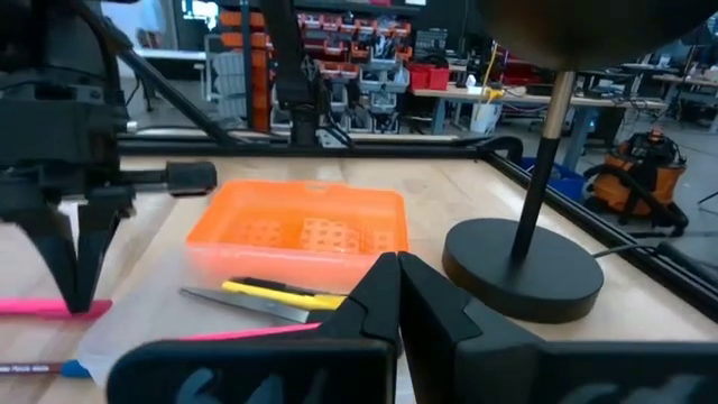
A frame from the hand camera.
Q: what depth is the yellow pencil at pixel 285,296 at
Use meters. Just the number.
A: 0.31
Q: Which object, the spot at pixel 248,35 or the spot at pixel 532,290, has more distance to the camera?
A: spot at pixel 248,35
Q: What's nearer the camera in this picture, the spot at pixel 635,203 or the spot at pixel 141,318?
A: spot at pixel 141,318
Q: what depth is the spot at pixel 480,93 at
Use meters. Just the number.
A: 2.20
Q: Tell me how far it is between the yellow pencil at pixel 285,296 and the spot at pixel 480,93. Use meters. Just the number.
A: 2.19
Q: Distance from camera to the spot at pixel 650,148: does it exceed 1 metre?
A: yes
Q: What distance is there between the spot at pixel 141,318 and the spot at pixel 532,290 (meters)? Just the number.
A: 0.32
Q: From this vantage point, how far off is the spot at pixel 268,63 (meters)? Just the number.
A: 2.26
